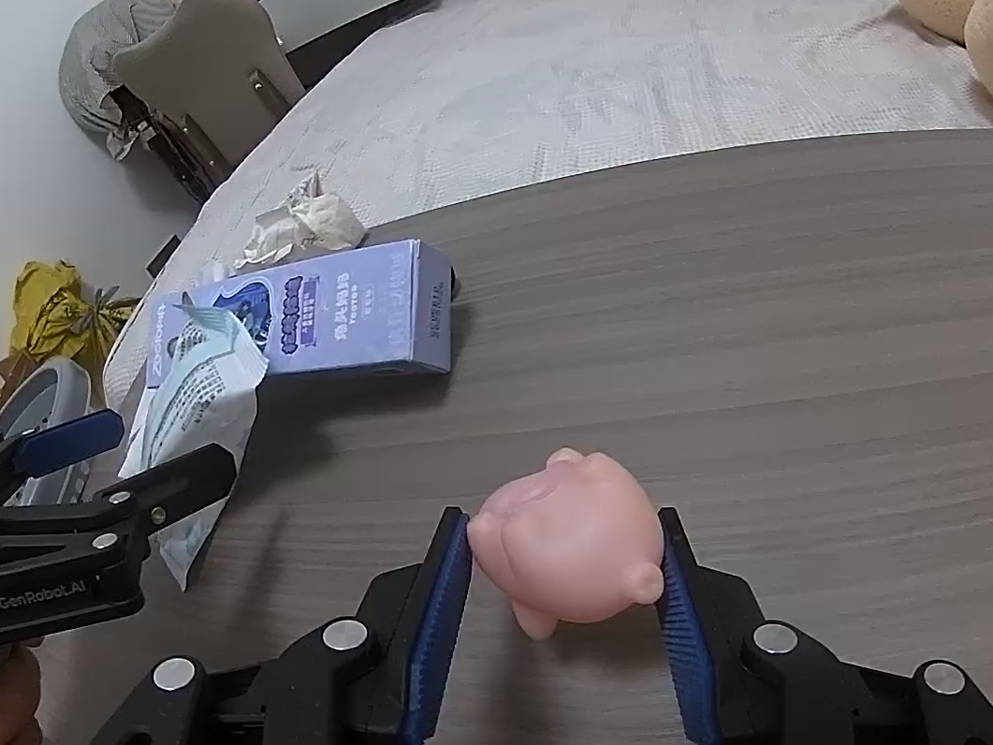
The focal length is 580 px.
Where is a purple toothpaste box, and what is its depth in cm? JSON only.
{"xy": [365, 309], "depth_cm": 19.2}
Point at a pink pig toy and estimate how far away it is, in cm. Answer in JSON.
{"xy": [567, 541], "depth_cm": 10.0}
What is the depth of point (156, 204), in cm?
142.5
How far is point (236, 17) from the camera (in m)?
0.889
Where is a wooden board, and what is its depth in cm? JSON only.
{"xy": [973, 397], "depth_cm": 14.1}
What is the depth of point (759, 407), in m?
0.165
